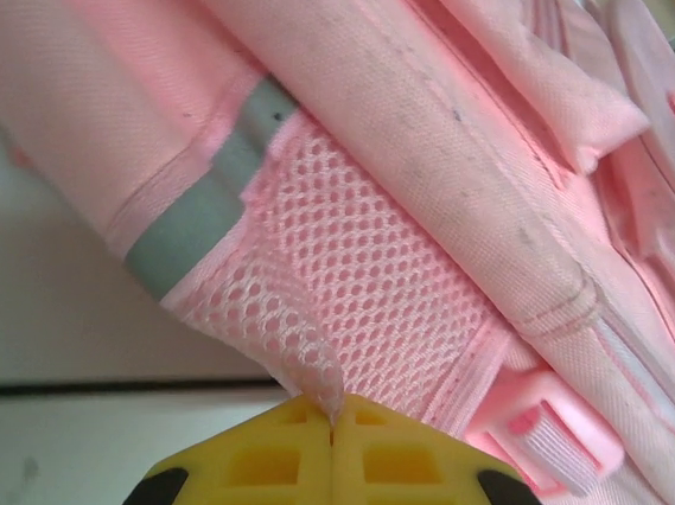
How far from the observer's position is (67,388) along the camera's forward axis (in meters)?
0.116

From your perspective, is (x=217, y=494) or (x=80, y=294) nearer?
(x=217, y=494)

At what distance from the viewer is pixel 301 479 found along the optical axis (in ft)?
0.206

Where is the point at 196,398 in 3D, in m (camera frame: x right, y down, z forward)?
(-0.042, 0.043, 0.137)

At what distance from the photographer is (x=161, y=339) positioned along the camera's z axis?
0.136 metres

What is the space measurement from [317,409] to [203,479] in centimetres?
2.5

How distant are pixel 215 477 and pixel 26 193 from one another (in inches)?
4.05

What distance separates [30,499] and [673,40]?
0.854m

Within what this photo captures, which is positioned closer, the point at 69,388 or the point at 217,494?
the point at 217,494

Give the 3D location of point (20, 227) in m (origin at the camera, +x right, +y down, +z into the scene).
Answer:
(-0.084, -0.007, 0.121)

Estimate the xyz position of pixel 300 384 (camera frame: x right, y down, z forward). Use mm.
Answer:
(-7, 23, 83)

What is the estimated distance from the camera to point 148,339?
0.133 metres

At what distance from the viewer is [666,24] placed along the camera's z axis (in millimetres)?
634

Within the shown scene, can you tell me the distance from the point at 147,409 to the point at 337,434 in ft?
0.248

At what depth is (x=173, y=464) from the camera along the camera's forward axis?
0.066 metres

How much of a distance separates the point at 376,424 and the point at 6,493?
8.7cm

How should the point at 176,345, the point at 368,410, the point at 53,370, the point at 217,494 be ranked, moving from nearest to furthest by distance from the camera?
the point at 217,494 → the point at 368,410 → the point at 53,370 → the point at 176,345

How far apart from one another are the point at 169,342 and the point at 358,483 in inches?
3.62

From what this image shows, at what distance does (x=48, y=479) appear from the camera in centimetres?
10.8

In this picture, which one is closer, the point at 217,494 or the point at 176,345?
the point at 217,494

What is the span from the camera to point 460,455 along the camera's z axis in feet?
0.225

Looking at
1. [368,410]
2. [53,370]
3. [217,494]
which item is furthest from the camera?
[53,370]

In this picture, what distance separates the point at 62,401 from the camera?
0.115 metres
